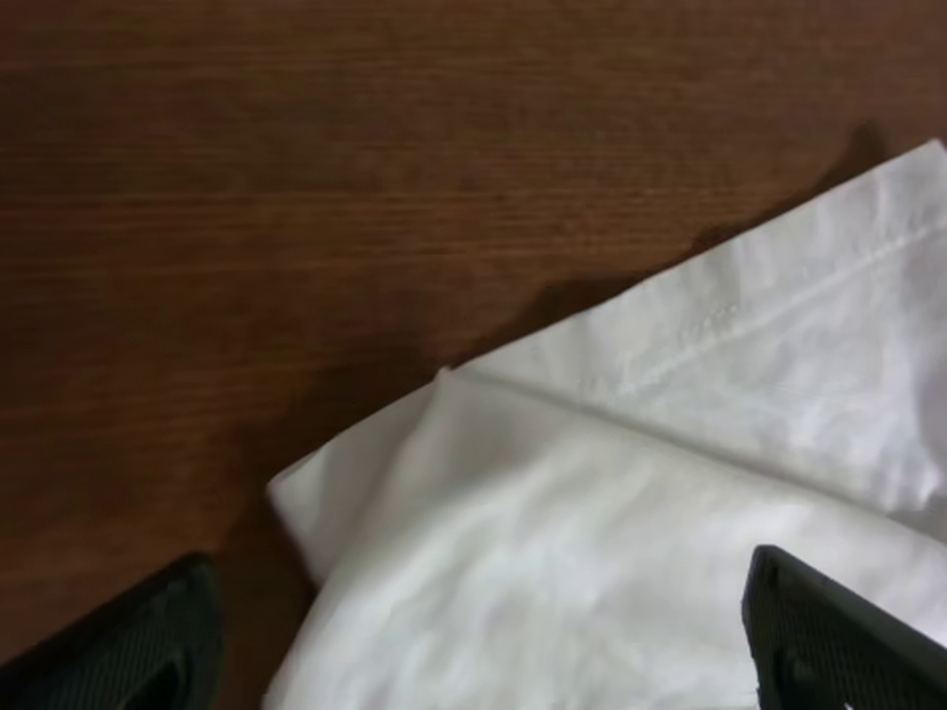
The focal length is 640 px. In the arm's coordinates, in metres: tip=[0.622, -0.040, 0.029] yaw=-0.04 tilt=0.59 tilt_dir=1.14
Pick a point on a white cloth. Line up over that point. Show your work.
White cloth: at (815, 401)
Spot straight below the gripper: (441, 540)
Gap right in the picture ≈ 0.092 m
Gap up in the picture ≈ 0.029 m
Picture right, in the arm's axes = (cos(yaw), sin(yaw)) = (cos(-0.04), sin(-0.04)) = (0.999, -0.040)
Picture up, in the arm's axes = (-sin(yaw), cos(yaw)) = (0.040, 0.999)
Move = gap right × picture right + gap up × picture up = 0.092 × (0.999, -0.040) + 0.029 × (0.040, 0.999) = (0.093, 0.025) m
Target = tip + move = (0.622, -0.040) + (0.093, 0.025) = (0.715, -0.015) m
Length of the move = √(0.093² + 0.025²) = 0.096 m
Lined up before moving (within 0.02 m)? 0.096 ≥ 0.02, so no
